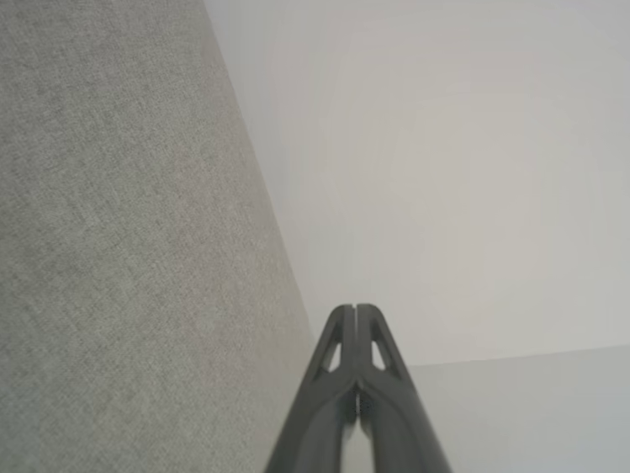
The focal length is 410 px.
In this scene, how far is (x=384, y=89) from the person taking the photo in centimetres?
53.3

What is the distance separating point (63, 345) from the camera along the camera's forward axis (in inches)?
6.58

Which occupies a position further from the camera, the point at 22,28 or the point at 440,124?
the point at 440,124

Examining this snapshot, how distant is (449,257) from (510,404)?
35.1 cm

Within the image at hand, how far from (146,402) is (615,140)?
572 millimetres

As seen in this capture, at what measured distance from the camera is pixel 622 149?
483 mm

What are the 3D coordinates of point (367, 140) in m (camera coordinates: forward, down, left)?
(0.568, -0.134, -0.072)

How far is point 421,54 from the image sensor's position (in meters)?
0.502

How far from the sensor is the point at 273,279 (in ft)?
1.251

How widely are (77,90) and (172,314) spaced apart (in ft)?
0.382

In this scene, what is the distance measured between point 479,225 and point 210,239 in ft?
1.456

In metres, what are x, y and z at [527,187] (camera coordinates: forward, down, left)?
(0.546, -0.070, -0.295)

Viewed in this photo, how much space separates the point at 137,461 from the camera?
0.629 feet

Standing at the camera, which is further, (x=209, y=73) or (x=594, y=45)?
(x=594, y=45)

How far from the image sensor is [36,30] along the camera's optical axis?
178mm

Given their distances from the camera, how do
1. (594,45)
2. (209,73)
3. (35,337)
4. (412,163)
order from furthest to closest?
(412,163), (594,45), (209,73), (35,337)

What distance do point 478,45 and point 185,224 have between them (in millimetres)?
417

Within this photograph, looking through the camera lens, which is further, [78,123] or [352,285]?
[352,285]

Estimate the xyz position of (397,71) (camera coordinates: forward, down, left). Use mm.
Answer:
(518, -210, -104)

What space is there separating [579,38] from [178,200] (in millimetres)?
472

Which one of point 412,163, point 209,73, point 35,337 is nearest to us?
point 35,337

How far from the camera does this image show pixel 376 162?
1.906 feet

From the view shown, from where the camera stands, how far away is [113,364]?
0.617 feet
